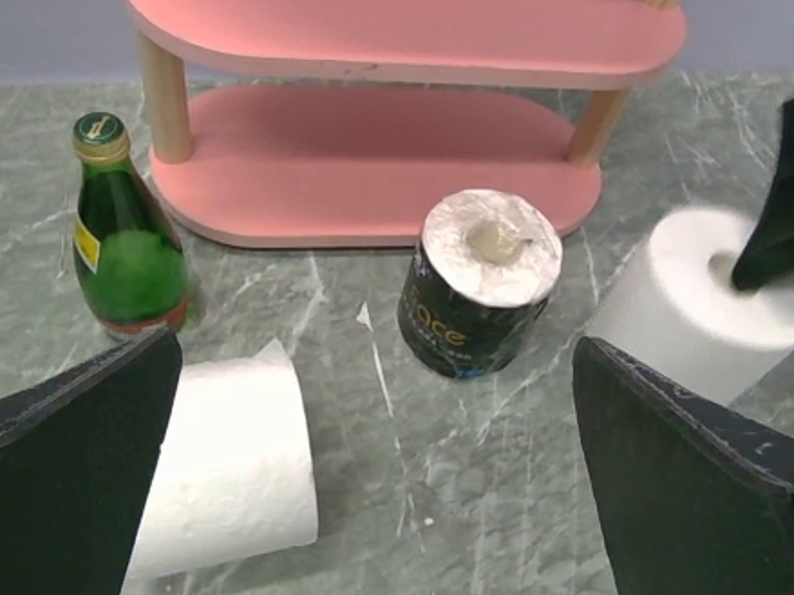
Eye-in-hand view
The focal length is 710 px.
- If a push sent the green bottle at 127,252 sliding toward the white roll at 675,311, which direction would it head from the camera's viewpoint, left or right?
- Right
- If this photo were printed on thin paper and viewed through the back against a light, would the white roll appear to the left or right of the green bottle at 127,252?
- Left
